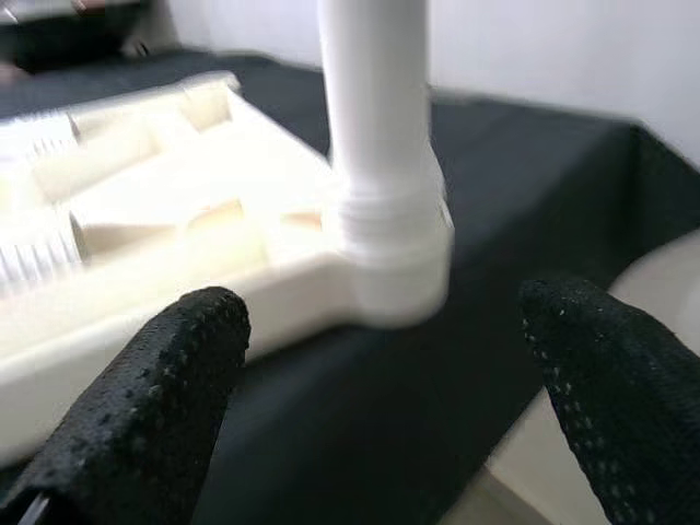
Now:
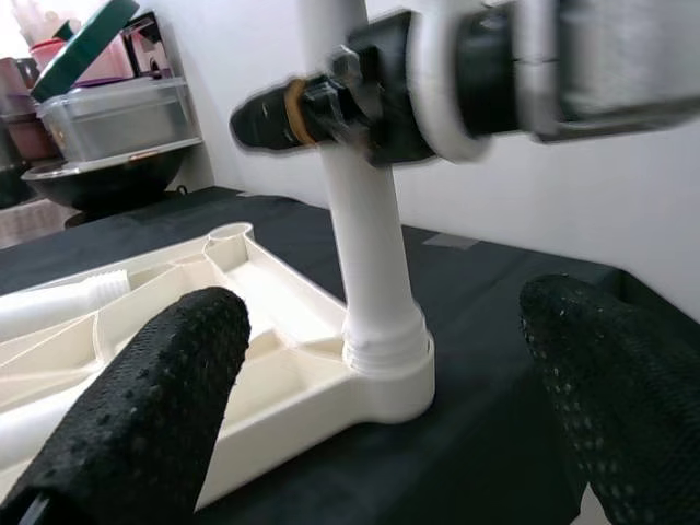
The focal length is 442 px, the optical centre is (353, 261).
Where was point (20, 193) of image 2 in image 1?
out of view
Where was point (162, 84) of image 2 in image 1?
out of view
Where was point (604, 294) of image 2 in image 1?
on the gripper
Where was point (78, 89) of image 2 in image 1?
out of view
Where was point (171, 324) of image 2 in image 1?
on the gripper
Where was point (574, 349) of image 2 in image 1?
on the gripper
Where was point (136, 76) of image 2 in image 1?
out of view
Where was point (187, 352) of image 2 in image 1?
on the gripper
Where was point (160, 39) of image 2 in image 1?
out of view
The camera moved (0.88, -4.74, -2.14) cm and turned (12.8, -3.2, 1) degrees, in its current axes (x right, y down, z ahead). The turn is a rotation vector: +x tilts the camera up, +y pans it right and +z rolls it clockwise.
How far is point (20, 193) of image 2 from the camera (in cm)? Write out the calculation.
In image 1: out of view, so can't triangulate
Depth by eye ≈ 91.4 cm
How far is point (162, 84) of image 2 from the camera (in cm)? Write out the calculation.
In image 1: out of view, so can't triangulate
Depth by eye ≈ 86.9 cm
